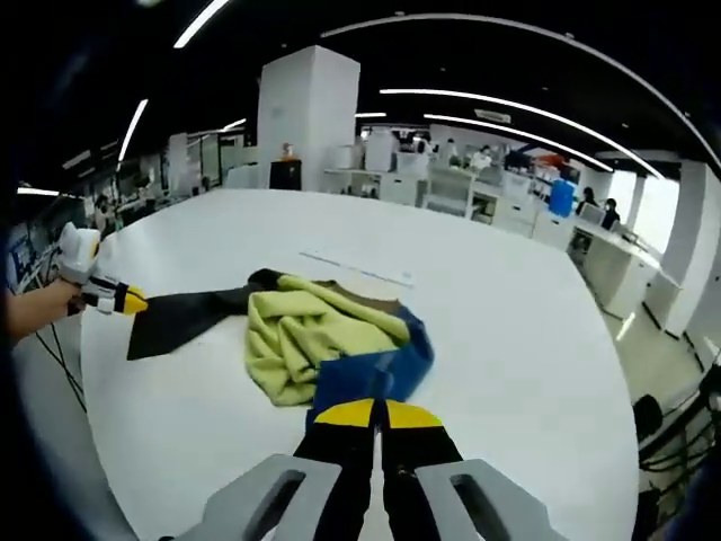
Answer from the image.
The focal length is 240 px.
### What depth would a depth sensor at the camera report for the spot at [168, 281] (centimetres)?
40.0 centimetres

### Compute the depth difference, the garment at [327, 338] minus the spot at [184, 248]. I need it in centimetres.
-29.0 centimetres

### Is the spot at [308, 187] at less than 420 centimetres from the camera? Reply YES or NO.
YES

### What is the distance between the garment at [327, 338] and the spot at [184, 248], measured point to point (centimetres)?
62.4 centimetres

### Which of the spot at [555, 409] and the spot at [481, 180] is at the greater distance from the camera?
The spot at [481, 180]

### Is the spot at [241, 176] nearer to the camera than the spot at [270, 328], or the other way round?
The spot at [270, 328]

